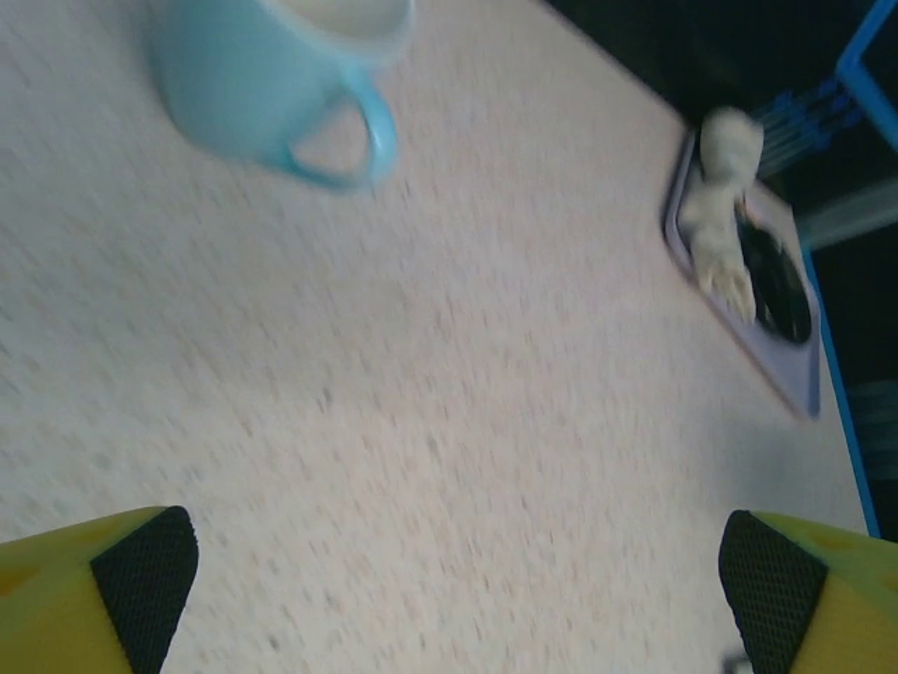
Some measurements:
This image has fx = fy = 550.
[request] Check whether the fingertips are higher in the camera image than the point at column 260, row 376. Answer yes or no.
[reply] No
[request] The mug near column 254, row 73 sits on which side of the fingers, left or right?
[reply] Left
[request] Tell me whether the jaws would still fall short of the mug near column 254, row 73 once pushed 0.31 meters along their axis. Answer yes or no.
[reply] No
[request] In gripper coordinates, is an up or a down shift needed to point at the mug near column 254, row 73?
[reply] Up
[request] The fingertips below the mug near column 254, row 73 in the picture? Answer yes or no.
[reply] Yes
